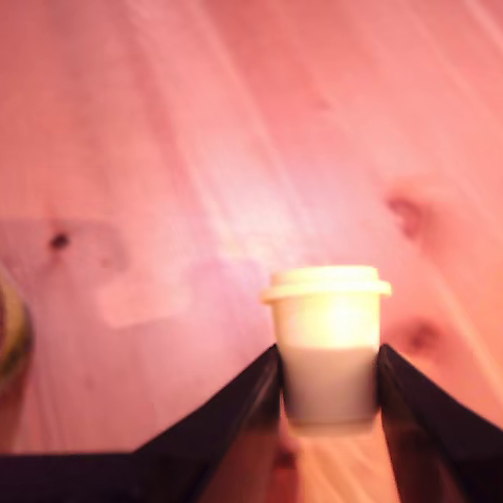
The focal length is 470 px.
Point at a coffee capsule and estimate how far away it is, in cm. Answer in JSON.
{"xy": [329, 347], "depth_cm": 11.3}
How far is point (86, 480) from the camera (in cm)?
5.6
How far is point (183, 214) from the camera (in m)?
0.24
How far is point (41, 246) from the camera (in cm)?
22.7
